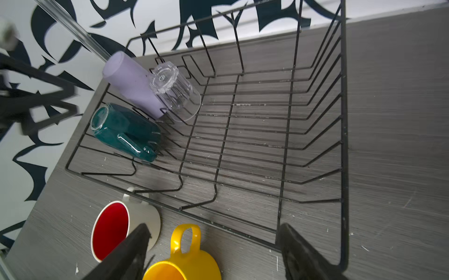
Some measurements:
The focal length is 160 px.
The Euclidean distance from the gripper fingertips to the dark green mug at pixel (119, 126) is 26.3 cm.
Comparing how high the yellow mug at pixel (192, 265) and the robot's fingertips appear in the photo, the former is lower.
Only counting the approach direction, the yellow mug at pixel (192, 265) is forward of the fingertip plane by 4.8 cm.
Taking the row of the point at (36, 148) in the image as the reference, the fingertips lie below it.
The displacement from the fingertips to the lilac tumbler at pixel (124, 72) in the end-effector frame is 16.7 cm to the left, 6.4 cm up and 26.0 cm forward.
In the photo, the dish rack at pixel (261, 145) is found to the right of the gripper.
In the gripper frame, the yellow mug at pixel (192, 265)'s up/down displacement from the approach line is 13.1 cm down.
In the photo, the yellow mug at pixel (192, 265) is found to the left of the gripper.
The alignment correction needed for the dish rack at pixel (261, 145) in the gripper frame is 8.3 cm to the right and 4.0 cm down.
